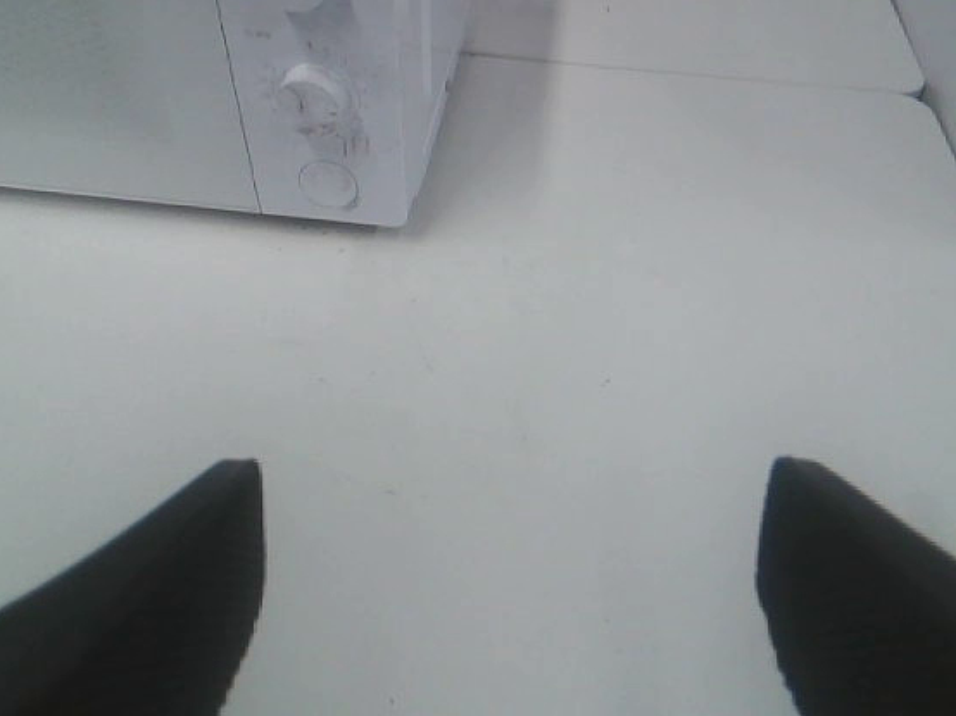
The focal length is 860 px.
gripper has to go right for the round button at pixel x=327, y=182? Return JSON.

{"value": false}

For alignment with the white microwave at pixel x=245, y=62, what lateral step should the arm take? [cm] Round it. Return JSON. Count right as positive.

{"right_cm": -14}

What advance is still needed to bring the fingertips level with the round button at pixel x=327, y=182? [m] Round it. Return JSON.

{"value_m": 0.41}

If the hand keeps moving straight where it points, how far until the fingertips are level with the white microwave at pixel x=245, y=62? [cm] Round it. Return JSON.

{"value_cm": 38}

